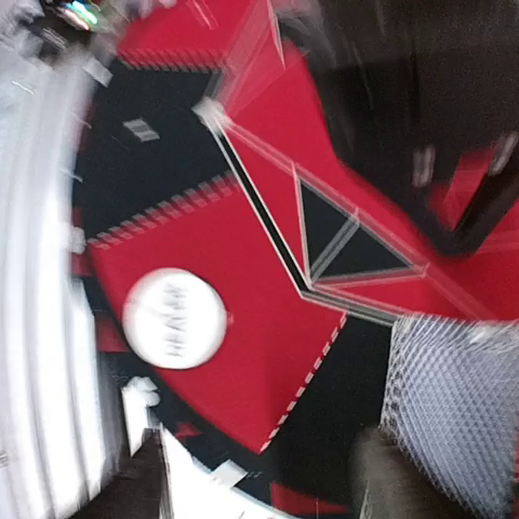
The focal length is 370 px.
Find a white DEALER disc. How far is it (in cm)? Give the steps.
Pixel: (175, 316)
Opposite edges: (158, 366), (190, 273)
Apparent span = sqrt((190 - 158)**2 + (366 - 273)**2) = 98 px
Actual span ~ 4.7 cm
Depth = focal length * actual span / apparent span = 370 * 4.7 / 98 = 17.7 cm
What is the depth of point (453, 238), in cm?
11.5
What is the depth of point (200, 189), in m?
0.184
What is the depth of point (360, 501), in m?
0.139
